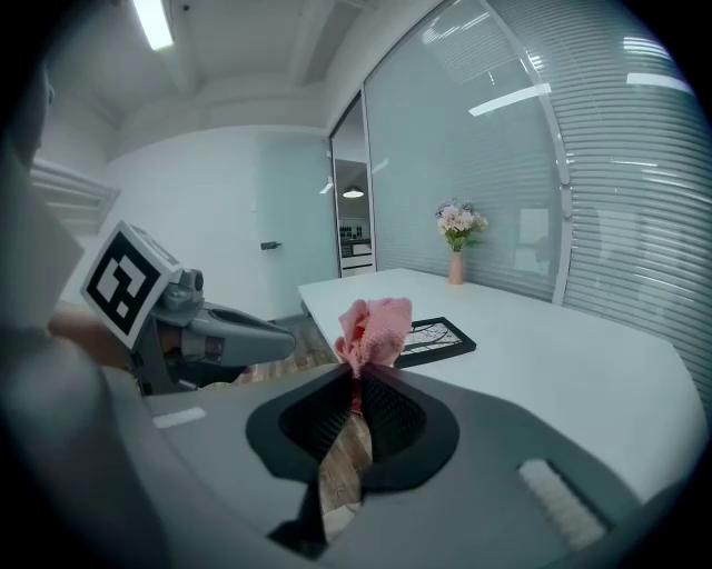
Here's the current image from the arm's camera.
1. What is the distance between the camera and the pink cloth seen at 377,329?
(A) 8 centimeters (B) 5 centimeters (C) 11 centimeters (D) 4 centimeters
(C) 11 centimeters
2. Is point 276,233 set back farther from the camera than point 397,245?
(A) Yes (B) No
(A) Yes
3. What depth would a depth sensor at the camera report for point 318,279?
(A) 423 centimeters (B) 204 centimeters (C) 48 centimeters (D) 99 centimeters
(B) 204 centimeters
